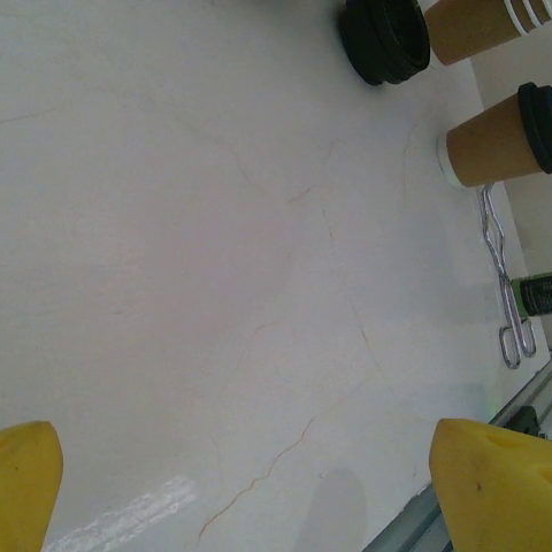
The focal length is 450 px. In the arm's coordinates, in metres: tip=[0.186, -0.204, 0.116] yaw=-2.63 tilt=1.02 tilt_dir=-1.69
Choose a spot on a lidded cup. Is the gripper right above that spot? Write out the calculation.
Lidded cup: at (507, 138)
Spot straight below the gripper: (52, 434)
Gap right in the picture ≈ 0.362 m
Gap up in the picture ≈ 0.251 m
Picture right, in the arm's axes = (cos(yaw), sin(yaw)) = (cos(-2.63), sin(-2.63)) = (-0.872, -0.490)
Picture up, in the arm's axes = (-sin(yaw), cos(yaw)) = (0.490, -0.872)
Move = gap right × picture right + gap up × picture up = 0.362 × (-0.872, -0.490) + 0.251 × (0.490, -0.872) = (-0.193, -0.396) m
Goal = tip + move = (0.186, -0.204) + (-0.193, -0.396) = (-0.007, -0.600) m
Length of the move = √((-0.193)² + (-0.396)²) = 0.441 m
Lined up (within 0.02 m)? 0.441 ≥ 0.02, so no
